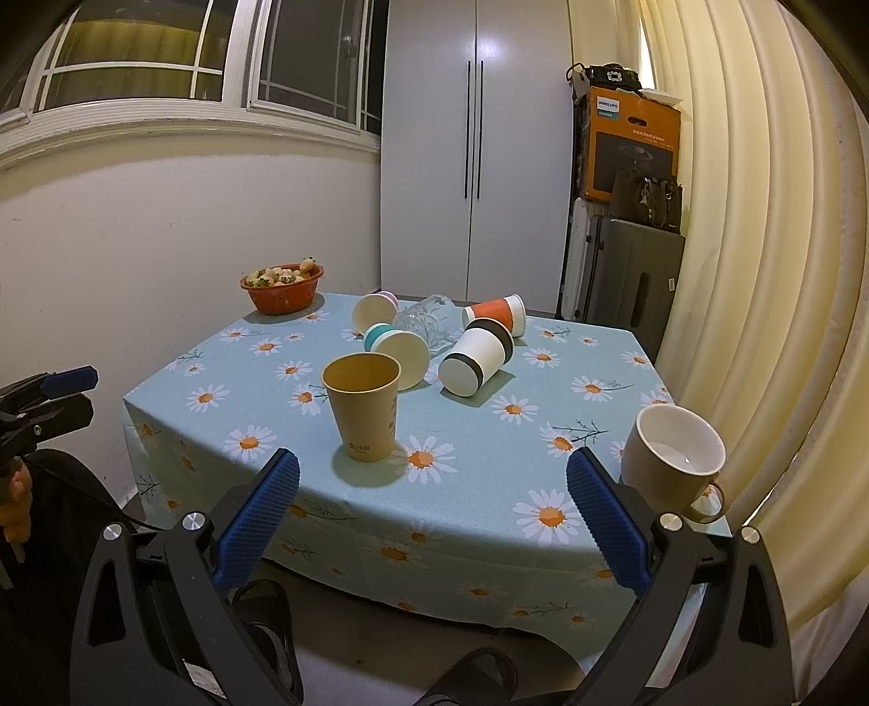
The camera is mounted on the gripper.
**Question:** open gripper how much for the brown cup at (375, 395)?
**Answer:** approx. 2.2 inches

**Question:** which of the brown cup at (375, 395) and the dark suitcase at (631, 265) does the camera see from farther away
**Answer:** the dark suitcase

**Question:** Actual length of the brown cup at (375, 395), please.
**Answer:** approx. 4.1 inches

